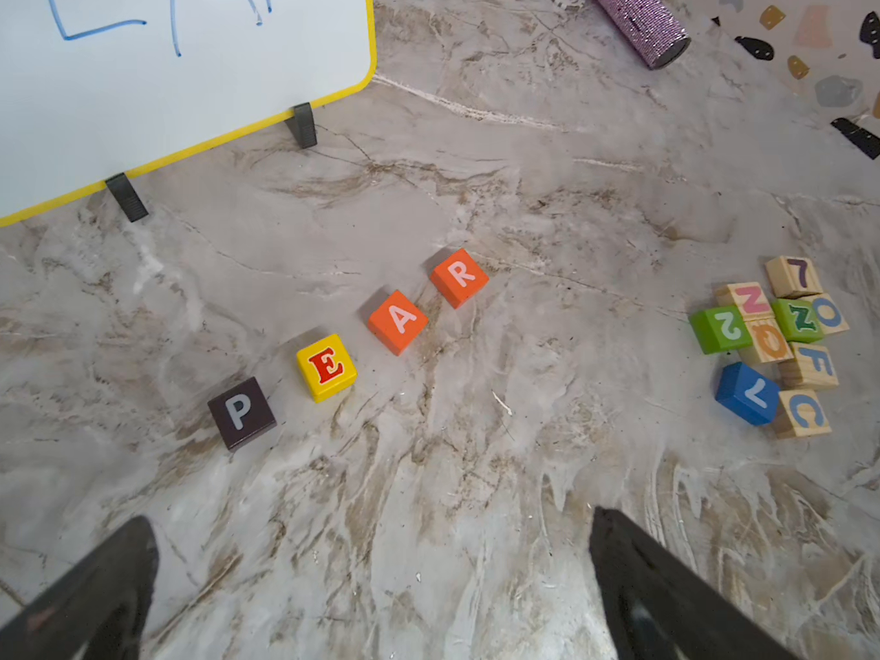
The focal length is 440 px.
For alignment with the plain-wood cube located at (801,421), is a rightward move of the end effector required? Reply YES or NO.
YES
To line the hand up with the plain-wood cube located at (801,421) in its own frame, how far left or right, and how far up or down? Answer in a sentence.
Move 294 millimeters to the right and 123 millimeters down.
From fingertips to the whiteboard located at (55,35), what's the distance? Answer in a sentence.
The fingertips are 291 millimeters from the whiteboard.
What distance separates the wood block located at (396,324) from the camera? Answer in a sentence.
That's 287 millimeters.
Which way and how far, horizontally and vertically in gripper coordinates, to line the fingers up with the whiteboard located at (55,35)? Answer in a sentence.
The alignment correction needed for the whiteboard located at (55,35) in the end effector's frame is 177 millimeters to the left and 97 millimeters up.
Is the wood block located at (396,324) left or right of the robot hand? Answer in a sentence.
It's right for the wood block located at (396,324).
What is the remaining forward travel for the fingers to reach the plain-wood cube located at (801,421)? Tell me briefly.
Close to 167 millimeters.
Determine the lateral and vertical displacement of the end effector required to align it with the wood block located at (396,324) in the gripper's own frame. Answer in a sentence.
To center the wood block located at (396,324) on the tool axis, the gripper moves 12 millimeters to the right and 61 millimeters down.
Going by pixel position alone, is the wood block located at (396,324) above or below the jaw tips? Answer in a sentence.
The wood block located at (396,324) appears above the jaw tips in the photo.
